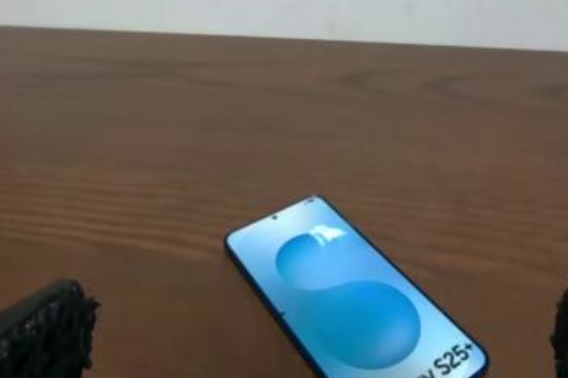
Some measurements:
* **the phone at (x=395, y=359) lateral side relative to the gripper:** right
* **viewer distance to the phone (centimetres):** 26
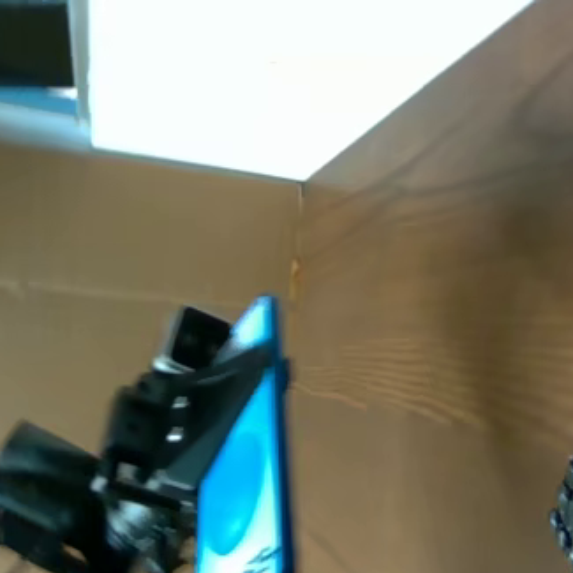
* **viewer distance to the phone (centimetres):** 23
